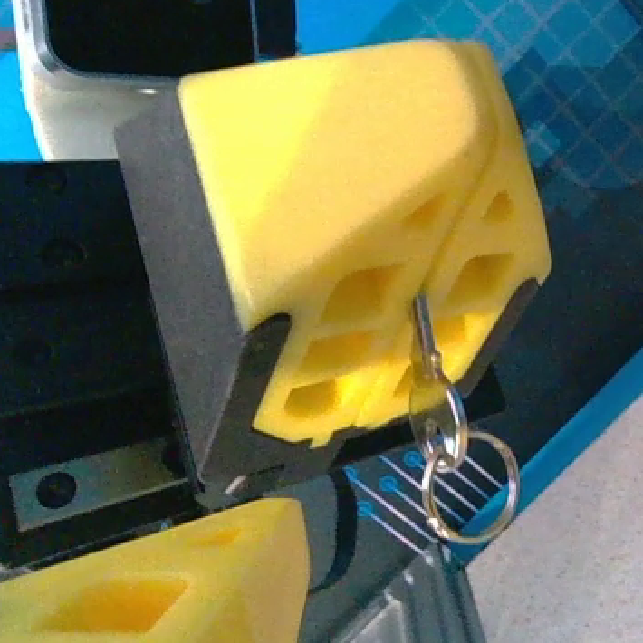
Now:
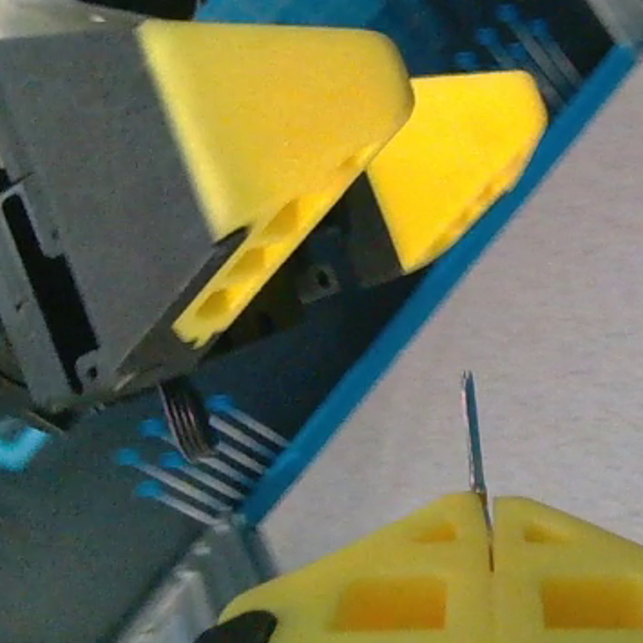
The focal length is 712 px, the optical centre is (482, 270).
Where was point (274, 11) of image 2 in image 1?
[523, 40]
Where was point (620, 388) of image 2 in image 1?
out of view
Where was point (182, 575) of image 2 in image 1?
[386, 599]
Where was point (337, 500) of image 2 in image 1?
[547, 560]
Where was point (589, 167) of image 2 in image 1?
out of view
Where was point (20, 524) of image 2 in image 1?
hidden
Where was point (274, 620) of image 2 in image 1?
on the gripper
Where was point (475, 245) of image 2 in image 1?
out of view
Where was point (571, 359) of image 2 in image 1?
out of view
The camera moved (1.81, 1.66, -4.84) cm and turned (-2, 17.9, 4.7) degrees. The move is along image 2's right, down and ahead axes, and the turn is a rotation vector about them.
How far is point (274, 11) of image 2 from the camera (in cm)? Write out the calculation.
In image 1: (523, 40)
Lens distortion: small
Without the rotation = (523, 40) rotated by (2, -17.9, -4.7) degrees = (274, 10)
Disparity in y = 10 - 11 = -1 px, too small to triangulate
Depth by eye ≈ 67.2 cm
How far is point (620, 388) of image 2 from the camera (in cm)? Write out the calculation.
In image 1: out of view, so can't triangulate
Depth by eye ≈ 52.8 cm
